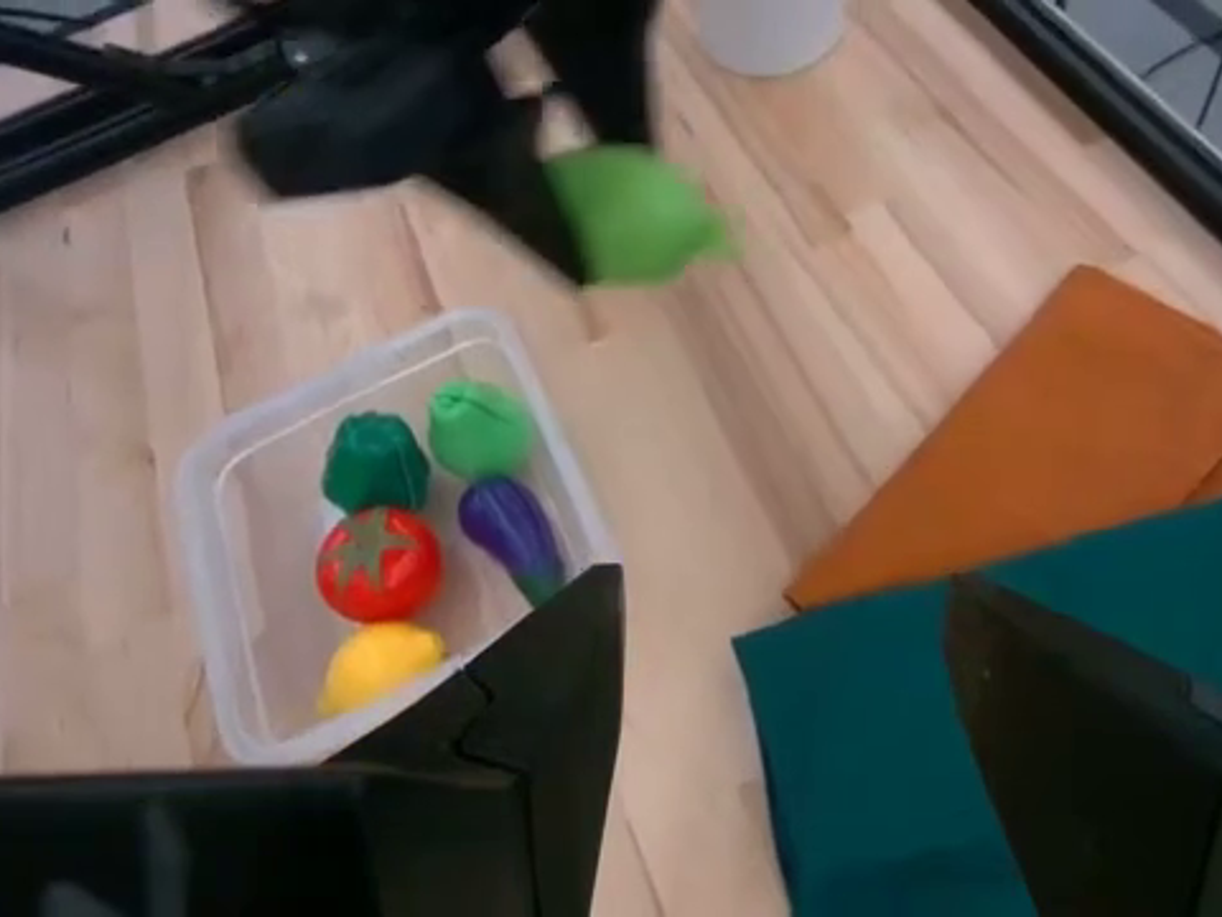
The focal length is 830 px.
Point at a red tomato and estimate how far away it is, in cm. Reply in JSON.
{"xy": [380, 569], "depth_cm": 36.3}
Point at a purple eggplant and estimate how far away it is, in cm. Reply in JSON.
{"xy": [497, 508], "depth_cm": 38.2}
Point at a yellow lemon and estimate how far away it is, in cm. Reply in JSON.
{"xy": [390, 650], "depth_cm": 35.3}
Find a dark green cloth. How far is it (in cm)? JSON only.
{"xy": [1200, 584], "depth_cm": 33.3}
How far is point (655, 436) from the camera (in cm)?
42.8
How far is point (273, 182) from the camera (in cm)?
20.2
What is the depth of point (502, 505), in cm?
38.3
